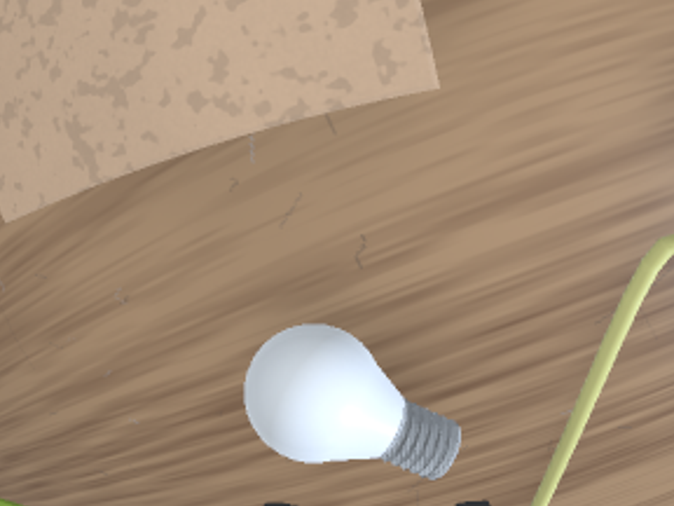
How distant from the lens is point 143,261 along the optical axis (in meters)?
0.127

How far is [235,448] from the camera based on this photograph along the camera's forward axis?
150 mm

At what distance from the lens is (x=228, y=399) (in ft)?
0.466

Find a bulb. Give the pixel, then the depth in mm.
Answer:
(340,406), 101 mm

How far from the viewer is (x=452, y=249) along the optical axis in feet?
0.380

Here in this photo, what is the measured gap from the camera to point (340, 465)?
0.147m

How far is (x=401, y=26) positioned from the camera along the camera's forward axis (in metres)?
0.059

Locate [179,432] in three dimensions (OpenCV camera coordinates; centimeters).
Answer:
(-5.2, 5.7, 15.0)

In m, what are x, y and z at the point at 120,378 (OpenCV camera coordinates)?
(-0.069, 0.038, 0.145)

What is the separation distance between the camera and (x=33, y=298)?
0.450 ft

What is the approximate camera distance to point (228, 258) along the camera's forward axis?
0.406 feet
